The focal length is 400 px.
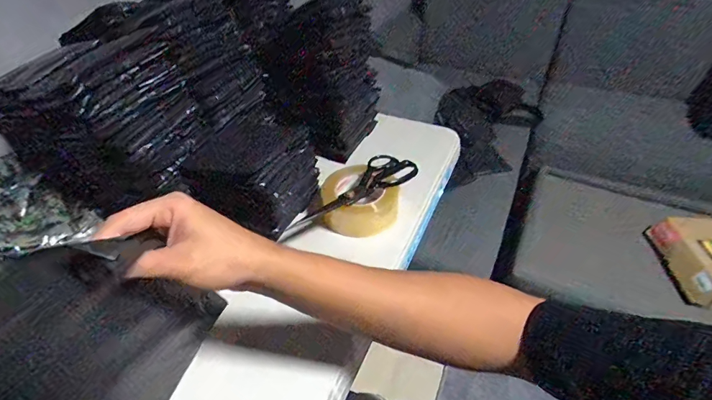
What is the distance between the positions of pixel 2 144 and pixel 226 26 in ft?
1.26

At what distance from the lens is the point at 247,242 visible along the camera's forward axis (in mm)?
336

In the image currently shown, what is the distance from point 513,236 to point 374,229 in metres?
0.37

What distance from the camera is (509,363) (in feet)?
1.20

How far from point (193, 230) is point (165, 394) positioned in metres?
0.22

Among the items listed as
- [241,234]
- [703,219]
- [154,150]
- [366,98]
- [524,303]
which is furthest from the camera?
[703,219]

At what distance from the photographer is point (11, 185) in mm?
595

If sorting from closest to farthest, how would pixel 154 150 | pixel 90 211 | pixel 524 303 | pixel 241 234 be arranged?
pixel 241 234, pixel 524 303, pixel 154 150, pixel 90 211

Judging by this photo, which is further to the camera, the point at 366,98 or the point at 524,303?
the point at 366,98

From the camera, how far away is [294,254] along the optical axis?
35.5 cm

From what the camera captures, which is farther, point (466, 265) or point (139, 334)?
point (466, 265)

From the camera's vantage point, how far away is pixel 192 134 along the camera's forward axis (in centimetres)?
57.9

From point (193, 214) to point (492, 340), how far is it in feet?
0.92

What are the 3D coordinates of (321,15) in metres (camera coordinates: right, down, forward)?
(-0.057, -0.309, 0.676)

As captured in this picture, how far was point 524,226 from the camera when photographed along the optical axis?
0.81 meters

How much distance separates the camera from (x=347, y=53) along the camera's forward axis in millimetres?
704

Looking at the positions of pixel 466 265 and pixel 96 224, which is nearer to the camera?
pixel 96 224

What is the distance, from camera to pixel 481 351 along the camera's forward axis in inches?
14.50

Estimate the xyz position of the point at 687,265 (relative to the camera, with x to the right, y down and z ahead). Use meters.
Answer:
(0.881, 0.175, 1.072)

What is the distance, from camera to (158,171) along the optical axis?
554 millimetres

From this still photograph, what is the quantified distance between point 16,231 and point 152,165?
21.4 cm

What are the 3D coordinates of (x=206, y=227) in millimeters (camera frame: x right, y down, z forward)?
(-120, 22, 324)

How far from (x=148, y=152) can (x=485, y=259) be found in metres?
0.80
